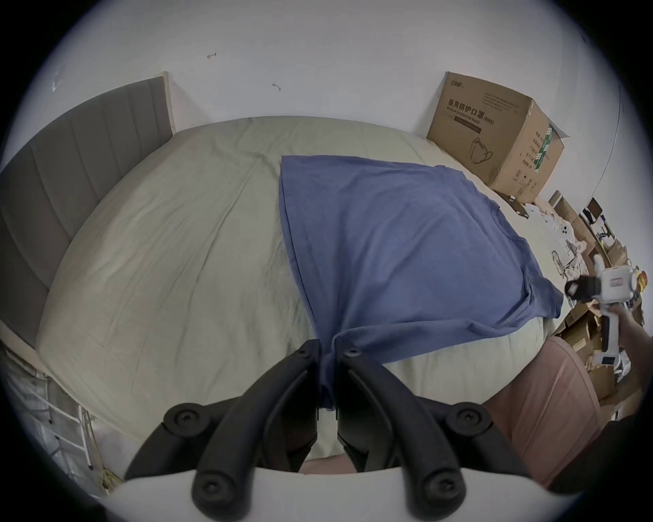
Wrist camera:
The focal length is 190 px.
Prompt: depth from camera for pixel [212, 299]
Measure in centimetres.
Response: 19.1 cm, roughly.

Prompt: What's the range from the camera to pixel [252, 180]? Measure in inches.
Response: It's 13.6 in away.

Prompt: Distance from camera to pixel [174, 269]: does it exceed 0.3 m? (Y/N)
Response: N.

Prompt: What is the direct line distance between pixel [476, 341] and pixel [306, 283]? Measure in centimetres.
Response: 21.4 cm or so.

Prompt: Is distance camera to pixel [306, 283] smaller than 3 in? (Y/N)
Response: N.

